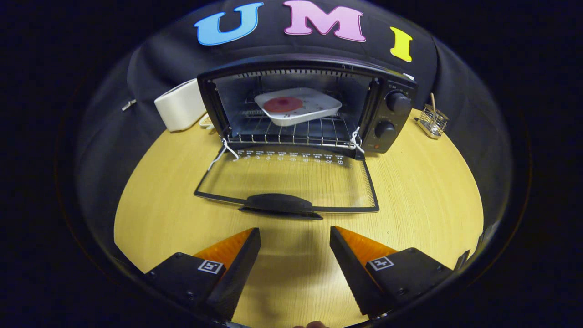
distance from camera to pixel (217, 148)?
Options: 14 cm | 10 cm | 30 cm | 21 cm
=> 30 cm
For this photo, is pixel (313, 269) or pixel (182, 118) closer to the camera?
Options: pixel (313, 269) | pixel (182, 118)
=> pixel (313, 269)
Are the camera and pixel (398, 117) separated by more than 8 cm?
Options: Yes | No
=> Yes
